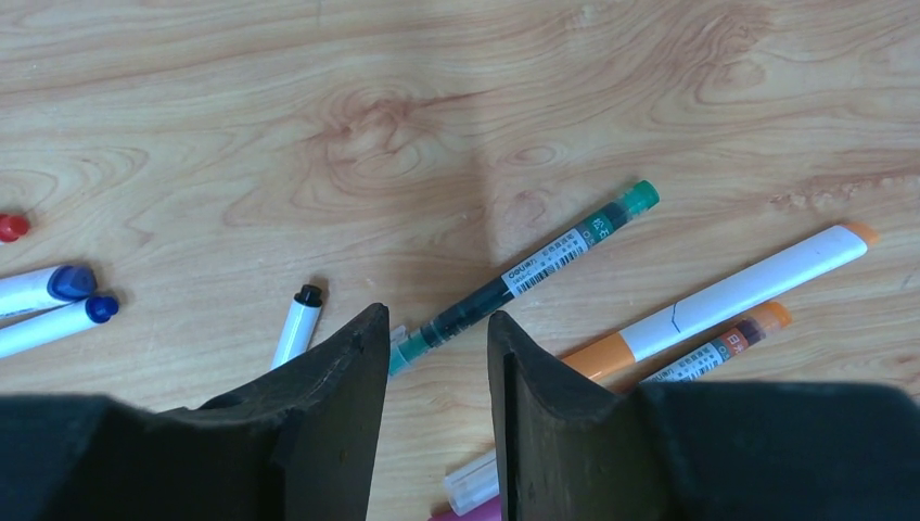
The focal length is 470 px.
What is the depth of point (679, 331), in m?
0.162
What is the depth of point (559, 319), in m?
0.171
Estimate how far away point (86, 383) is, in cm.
16.9
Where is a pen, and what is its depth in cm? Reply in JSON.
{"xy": [39, 290], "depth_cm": 14.9}
